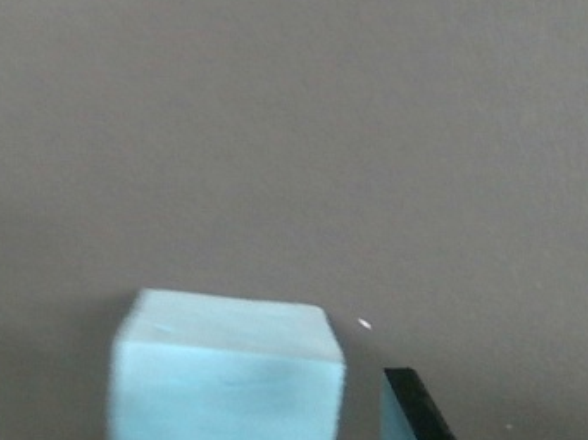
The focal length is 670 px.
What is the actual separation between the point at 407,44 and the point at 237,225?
0.282 ft

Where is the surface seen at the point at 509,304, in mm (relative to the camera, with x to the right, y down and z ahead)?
(75, 29, 245)

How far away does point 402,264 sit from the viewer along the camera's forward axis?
24.0 centimetres

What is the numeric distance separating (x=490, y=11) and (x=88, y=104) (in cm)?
14.3

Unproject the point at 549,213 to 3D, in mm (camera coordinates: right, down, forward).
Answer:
(88, -3, 241)

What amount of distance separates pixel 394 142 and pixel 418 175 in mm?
14

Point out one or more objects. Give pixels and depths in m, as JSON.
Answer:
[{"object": "blue block", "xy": [221, 430], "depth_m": 0.190}]

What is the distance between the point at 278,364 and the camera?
18.8cm

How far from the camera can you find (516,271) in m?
0.243

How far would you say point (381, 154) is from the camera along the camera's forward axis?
0.235 metres

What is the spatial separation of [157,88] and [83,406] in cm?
11.7

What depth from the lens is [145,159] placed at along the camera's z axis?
0.229 m

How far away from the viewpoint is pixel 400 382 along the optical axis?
14.8cm

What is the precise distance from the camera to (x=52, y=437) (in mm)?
241

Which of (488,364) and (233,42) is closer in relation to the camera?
(233,42)

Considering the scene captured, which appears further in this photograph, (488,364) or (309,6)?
(488,364)

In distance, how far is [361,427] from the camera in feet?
0.811
